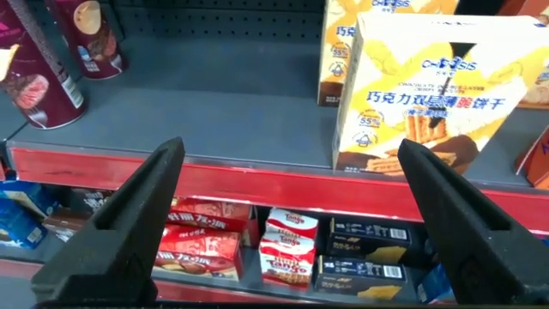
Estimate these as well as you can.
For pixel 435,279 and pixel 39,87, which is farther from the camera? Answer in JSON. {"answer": "pixel 435,279"}
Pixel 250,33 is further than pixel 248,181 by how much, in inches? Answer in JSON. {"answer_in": 7.7}
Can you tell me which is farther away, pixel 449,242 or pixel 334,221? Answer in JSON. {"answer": "pixel 334,221"}
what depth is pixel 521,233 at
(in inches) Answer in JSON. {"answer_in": 2.9}
